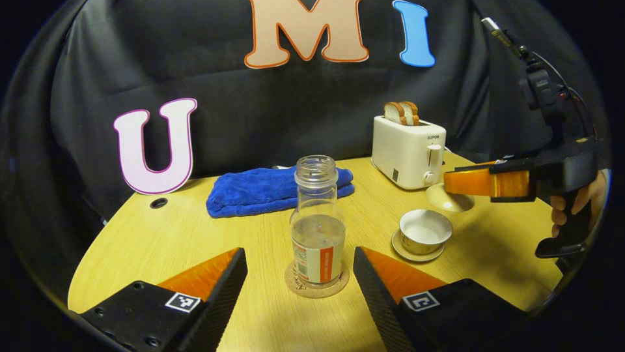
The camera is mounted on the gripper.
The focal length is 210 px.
**Of the folded blue towel at 269,190 and the round cork coaster at 301,289, which lies nearer to the camera?**
the round cork coaster

**The surface at 146,186 — depth? Report lengths in mm.**
~431 millimeters

**Range to the round wooden table at 158,249? Report lengths in mm.**
~268 millimeters

**Estimate the true distance between the round cork coaster at 301,289 and the folded blue towel at 269,190. Report lengths in mm.**
~246 millimeters

**At what distance from the camera does the surface at 376,268 appear? Report lengths in mm.**
~114 millimeters

**The white toaster at 408,151 to the round wooden table at 158,249, how far? Report lengths in mm.**
~532 millimeters

